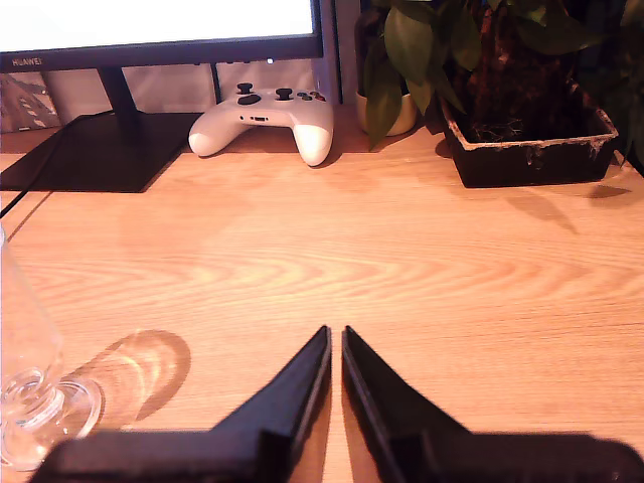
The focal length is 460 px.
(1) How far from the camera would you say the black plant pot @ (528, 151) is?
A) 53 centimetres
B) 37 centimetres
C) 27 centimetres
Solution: B) 37 centimetres
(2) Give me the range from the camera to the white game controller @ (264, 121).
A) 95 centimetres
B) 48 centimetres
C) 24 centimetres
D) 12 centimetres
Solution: B) 48 centimetres
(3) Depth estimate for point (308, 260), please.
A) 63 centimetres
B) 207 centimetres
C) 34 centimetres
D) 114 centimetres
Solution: C) 34 centimetres
